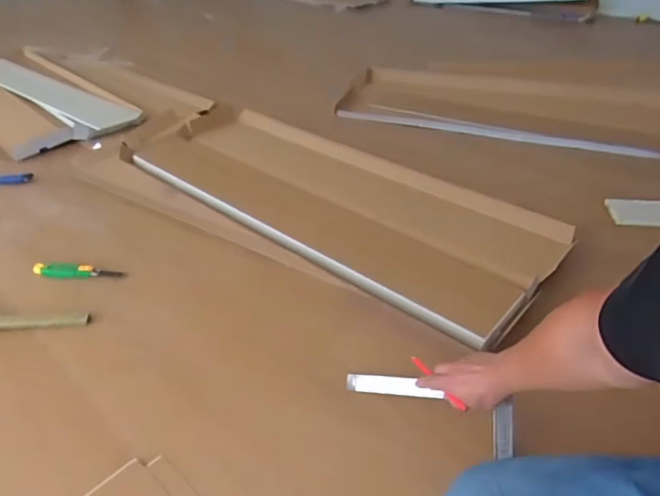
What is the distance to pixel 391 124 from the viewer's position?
1947 mm

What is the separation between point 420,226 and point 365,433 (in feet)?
2.125

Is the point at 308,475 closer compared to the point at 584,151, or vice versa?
the point at 308,475

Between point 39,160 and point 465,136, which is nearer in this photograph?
point 39,160

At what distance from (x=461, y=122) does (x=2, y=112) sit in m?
1.869

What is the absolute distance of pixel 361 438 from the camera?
32.92 inches

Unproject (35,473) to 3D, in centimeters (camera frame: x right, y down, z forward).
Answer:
(-45.0, 34.4, 76.4)

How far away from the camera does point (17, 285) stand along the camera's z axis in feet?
3.767

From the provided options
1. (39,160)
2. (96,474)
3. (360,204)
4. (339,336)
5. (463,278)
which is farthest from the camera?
(39,160)

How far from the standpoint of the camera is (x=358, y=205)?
1379mm

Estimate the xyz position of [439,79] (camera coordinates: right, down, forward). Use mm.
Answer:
(482, -744, 2209)

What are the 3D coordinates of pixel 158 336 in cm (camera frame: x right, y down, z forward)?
(-34.9, 18.0, 101.6)

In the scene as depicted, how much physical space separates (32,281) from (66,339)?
0.846 ft

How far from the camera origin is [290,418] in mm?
867

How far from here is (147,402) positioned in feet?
2.886

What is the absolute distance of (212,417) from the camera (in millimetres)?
865

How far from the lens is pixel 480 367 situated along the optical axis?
2.475 feet

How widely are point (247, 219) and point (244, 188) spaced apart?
183 mm

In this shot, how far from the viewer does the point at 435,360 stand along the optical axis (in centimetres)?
94.4

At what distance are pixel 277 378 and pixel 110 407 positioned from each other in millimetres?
291

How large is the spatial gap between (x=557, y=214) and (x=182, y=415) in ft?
3.680

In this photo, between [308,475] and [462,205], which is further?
[462,205]

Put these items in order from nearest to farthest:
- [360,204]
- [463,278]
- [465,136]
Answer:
[463,278] → [360,204] → [465,136]
